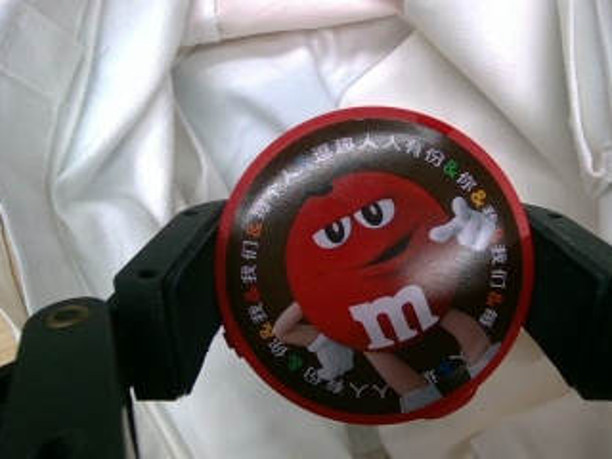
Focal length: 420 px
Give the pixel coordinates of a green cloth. I can't see the green cloth here.
How far into the scene is the round red tin at (375, 262), counting from the camera? I need it in mm. No need to be exact. 72 mm
